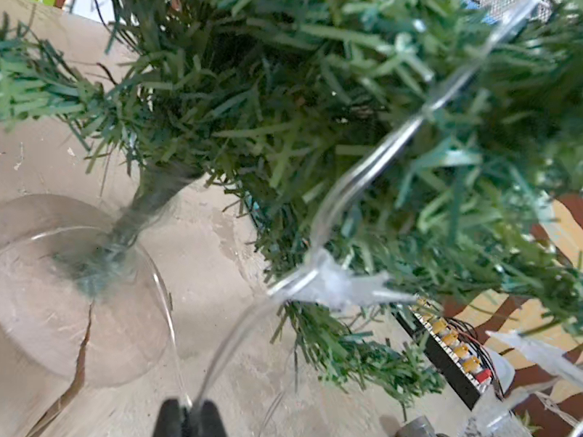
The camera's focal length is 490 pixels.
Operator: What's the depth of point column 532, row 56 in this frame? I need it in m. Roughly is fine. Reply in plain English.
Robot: The range from the camera to point column 532, row 56 is 0.10 m.
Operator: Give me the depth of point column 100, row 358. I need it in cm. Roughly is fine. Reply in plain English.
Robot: Seen from the camera, point column 100, row 358 lies at a depth of 19 cm.
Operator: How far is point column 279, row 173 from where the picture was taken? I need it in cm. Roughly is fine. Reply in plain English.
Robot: Point column 279, row 173 sits 12 cm from the camera.
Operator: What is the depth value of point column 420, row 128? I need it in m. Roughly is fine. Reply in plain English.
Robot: The camera is separated from point column 420, row 128 by 0.10 m.
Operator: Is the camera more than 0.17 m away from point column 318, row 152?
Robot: No.
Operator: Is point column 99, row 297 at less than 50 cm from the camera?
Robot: Yes.
